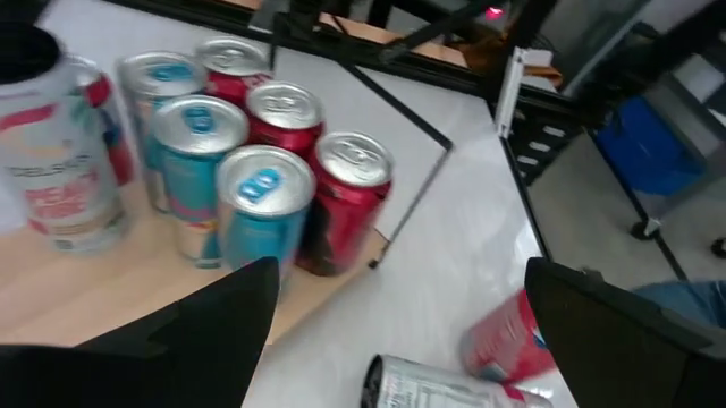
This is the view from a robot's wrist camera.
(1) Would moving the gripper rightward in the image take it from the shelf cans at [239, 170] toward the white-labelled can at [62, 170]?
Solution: no
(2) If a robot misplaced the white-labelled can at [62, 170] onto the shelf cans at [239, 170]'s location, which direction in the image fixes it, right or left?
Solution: left
